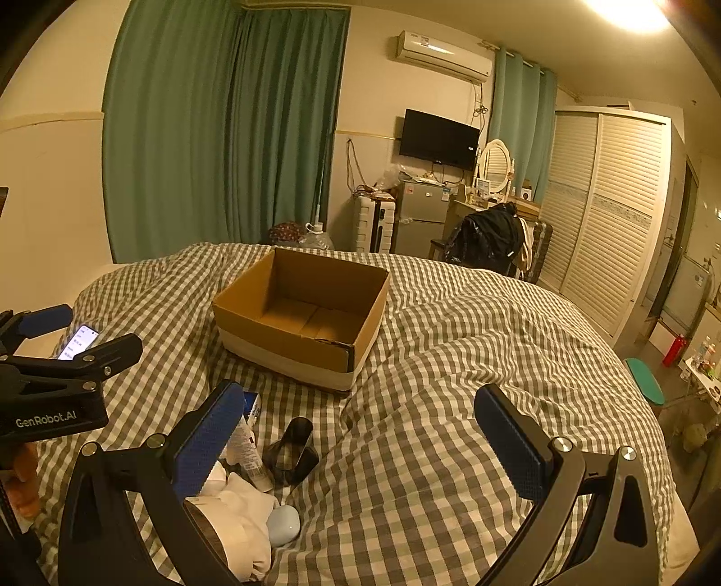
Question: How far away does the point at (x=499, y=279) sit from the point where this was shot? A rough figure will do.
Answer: Somewhere near 74 cm.

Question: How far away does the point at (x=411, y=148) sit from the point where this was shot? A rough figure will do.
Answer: Somewhere near 209 cm.

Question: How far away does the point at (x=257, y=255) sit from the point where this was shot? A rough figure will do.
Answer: Somewhere near 65 cm.

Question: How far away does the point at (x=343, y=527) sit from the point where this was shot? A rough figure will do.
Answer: Somewhere near 16 cm.

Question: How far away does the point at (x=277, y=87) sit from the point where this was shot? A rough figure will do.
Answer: Somewhere near 174 cm.

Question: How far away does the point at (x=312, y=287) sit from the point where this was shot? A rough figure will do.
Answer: Somewhere near 50 cm.

